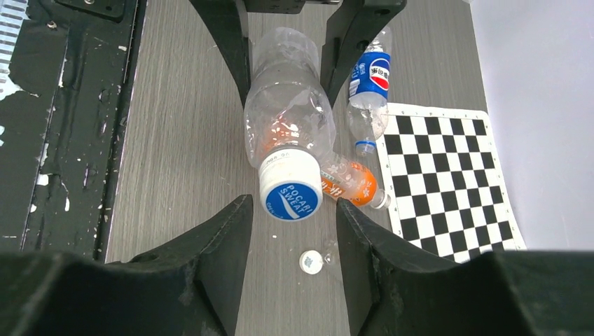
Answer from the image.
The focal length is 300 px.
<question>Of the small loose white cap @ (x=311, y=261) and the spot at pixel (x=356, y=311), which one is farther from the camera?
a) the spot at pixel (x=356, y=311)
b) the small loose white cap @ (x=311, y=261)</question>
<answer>b)</answer>
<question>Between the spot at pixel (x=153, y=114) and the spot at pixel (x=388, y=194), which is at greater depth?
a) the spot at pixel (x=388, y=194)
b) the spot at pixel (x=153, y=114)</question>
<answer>a)</answer>
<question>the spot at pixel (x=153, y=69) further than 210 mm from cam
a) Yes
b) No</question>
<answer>a)</answer>
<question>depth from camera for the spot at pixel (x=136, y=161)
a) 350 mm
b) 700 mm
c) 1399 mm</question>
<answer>a)</answer>
